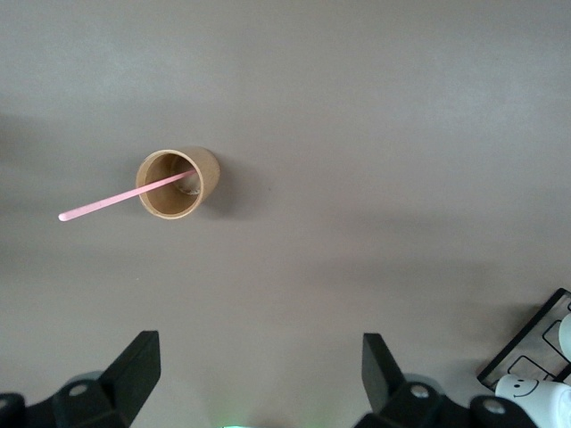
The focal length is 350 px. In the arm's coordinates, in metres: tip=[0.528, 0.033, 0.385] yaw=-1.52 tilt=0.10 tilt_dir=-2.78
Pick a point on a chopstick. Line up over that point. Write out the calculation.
Chopstick: at (107, 203)
Where the gripper would land: (270, 201)
Gap right in the picture ≈ -0.161 m
Gap up in the picture ≈ 0.033 m
Picture right, in the arm's axes = (cos(yaw), sin(yaw)) = (cos(-1.52), sin(-1.52)) = (0.051, -0.999)
Picture up, in the arm's axes = (-sin(yaw), cos(yaw)) = (0.999, 0.051)
Move = gap right · picture right + gap up · picture up = -0.161 · (0.051, -0.999) + 0.033 · (0.999, 0.051) = (0.025, 0.163) m
Target = tip + move = (0.528, 0.033) + (0.025, 0.163) = (0.553, 0.196) m
Length of the move = √(0.025² + 0.163²) = 0.165 m
Lined up before moving (within 0.02 m)? 0.165 ≥ 0.02, so no
